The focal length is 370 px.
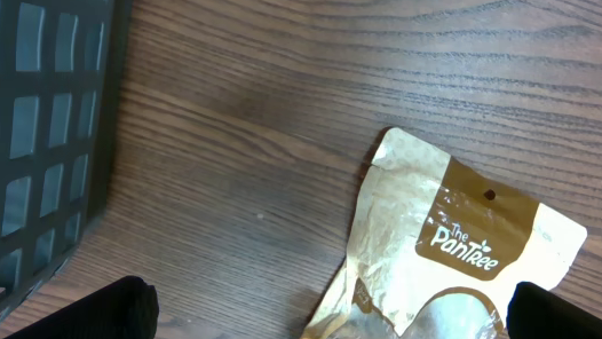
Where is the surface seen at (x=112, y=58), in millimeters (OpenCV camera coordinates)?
(-114, -68, 234)

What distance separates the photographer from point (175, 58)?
9.66 inches

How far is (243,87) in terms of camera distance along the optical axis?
24.4 centimetres

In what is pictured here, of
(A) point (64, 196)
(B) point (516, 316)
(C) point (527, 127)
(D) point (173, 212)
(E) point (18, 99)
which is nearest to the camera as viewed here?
(B) point (516, 316)

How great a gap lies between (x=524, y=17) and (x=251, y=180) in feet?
0.66

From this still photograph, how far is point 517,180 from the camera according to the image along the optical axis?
23.5 cm

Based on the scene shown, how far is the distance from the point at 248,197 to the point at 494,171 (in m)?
0.17

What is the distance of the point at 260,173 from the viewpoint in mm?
256

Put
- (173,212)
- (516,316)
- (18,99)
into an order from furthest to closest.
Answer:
1. (173,212)
2. (18,99)
3. (516,316)

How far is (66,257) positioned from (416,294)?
0.21 meters

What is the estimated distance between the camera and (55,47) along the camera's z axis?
0.17m

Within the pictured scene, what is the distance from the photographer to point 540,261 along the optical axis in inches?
9.16

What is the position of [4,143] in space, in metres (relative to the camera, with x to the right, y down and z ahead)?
(-0.115, -0.010, 0.152)

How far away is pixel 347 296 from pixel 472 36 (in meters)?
0.19

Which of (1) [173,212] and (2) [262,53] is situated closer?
(2) [262,53]

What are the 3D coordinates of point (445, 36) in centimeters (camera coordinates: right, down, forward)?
(8.9, -8.2, 22.1)

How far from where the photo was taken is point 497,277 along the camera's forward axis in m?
0.23

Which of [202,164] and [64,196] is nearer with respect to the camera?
[64,196]

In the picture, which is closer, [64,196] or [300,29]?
[64,196]

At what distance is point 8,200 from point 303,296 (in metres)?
0.18

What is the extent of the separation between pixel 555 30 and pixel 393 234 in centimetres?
15.8

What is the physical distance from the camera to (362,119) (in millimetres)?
239

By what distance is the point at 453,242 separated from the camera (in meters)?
0.22
